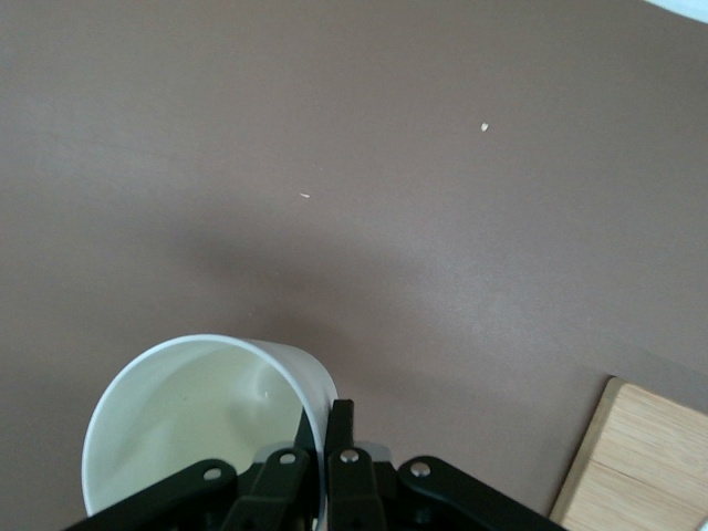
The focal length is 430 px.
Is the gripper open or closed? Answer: The gripper is closed on the cup's wall.
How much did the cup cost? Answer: Can't tell from the photo
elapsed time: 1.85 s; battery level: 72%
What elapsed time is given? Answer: The elapsed time given is 1.85 s.
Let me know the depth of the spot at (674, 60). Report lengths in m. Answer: It's about 0.271m away.
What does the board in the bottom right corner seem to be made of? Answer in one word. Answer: Wood
